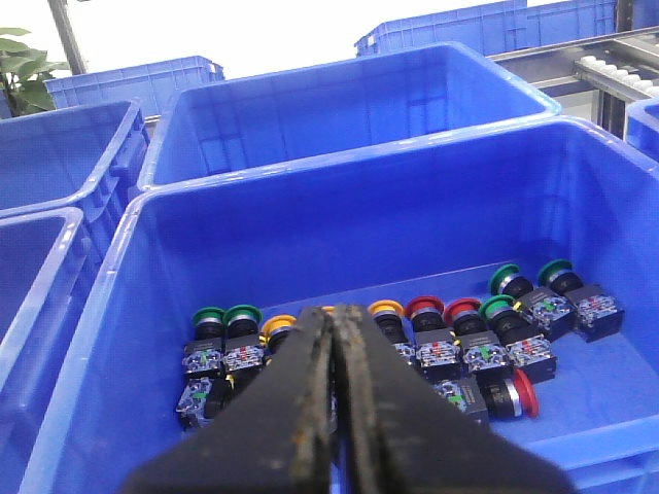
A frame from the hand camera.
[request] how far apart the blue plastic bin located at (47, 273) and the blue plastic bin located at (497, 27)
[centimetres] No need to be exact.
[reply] Around 146 centimetres, point to point.
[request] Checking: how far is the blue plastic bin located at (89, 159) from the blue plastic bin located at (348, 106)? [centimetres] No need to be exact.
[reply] I get 39 centimetres.
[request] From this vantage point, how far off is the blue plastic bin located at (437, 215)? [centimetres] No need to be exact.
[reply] It's about 52 centimetres away.
